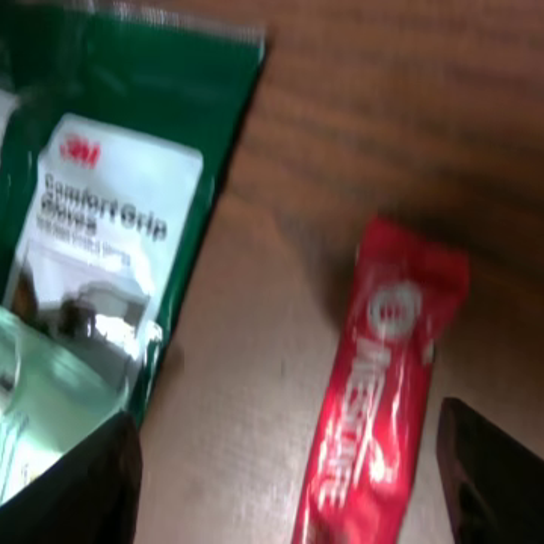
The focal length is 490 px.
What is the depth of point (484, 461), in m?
0.076
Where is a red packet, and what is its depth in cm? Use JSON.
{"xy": [410, 286], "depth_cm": 12.8}
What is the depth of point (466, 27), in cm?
13.7
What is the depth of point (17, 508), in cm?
6.2
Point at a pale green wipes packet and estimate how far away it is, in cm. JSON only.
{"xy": [11, 399], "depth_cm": 14.4}
